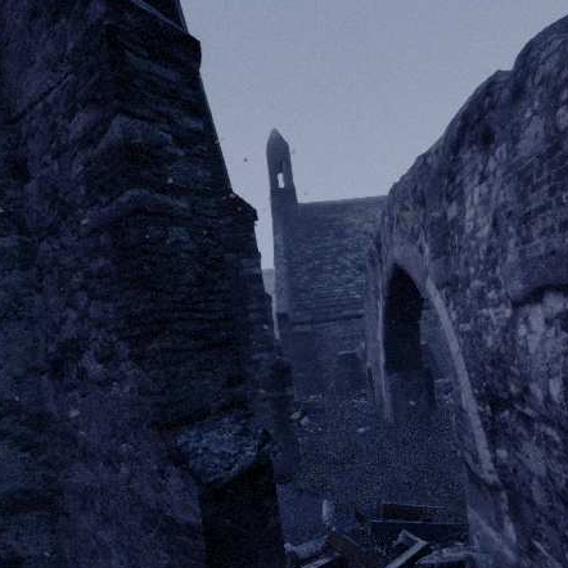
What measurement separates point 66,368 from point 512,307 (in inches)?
129

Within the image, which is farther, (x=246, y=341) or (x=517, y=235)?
(x=246, y=341)

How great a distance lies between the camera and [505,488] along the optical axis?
3307 mm

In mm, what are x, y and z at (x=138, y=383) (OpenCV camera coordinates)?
(-888, 623, 2559)

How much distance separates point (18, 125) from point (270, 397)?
548 cm

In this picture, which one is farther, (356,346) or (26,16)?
(356,346)

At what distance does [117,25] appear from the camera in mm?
2609

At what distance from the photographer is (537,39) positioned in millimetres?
2564

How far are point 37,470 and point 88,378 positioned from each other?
1.03 m

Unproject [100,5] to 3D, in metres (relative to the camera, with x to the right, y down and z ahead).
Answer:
(-1.02, -1.55, 2.56)

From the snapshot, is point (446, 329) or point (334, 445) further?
point (334, 445)

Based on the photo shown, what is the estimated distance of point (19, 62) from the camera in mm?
3279

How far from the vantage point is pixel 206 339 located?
2.67 metres

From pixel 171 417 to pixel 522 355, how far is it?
2.43 m

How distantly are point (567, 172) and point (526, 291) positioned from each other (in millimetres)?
814

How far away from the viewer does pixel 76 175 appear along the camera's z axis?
2.90 m

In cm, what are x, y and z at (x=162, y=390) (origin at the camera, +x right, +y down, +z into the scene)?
(-70, 63, 241)

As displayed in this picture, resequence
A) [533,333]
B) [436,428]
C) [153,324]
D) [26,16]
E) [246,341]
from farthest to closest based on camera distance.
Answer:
1. [436,428]
2. [246,341]
3. [26,16]
4. [533,333]
5. [153,324]

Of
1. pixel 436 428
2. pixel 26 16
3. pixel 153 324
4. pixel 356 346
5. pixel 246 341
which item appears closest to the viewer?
pixel 153 324

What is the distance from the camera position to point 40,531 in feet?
10.5

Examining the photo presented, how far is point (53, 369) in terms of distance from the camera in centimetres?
317

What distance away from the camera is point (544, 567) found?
2.84 metres

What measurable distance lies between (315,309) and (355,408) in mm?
5261
